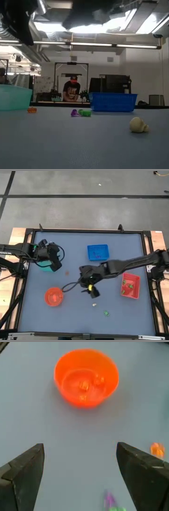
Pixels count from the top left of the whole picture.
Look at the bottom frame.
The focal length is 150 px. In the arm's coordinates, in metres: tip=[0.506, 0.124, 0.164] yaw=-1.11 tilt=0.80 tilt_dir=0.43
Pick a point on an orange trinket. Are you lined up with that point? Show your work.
Orange trinket: pixel (157, 450)
Where the gripper would land, going straight down: (69, 478)
Offset right in the image ≈ 0.156 m
Offset up in the image ≈ 0.047 m
Image right, in the arm's axes = (cos(yaw), sin(yaw)) = (cos(-1.11), sin(-1.11)) = (0.445, -0.896)
Image up, in the arm's axes = (-sin(yaw), cos(yaw)) = (0.896, 0.445)
Move = offset right · image right + offset up · image up = 0.156 · (0.445, -0.896) + 0.047 · (0.896, 0.445) = (0.112, -0.119) m
Target = tip + move = (0.506, 0.124) + (0.112, -0.119) = (0.618, 0.005) m
Distance to move = √(0.112² + (-0.119)²) = 0.163 m
Lined up (within 0.02 m)? 0.163 ≥ 0.02, so no
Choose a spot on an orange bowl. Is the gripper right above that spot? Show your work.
Orange bowl: pixel (86, 376)
Where the gripper would land, going straight down: (69, 478)
Offset right in the image ≈ 0.036 m
Offset up in the image ≈ 0.204 m
Image right, in the arm's axes = (cos(yaw), sin(yaw)) = (cos(-1.11), sin(-1.11)) = (0.445, -0.896)
Image up, in the arm's axes = (-sin(yaw), cos(yaw)) = (0.896, 0.445)
Move = offset right · image right + offset up · image up = 0.036 · (0.445, -0.896) + 0.204 · (0.896, 0.445) = (0.199, 0.059) m
Target = tip + move = (0.506, 0.124) + (0.199, 0.059) = (0.705, 0.183) m
Distance to move = √(0.199² + 0.059²) = 0.208 m
Lined up (within 0.02 m)? 0.208 ≥ 0.02, so no
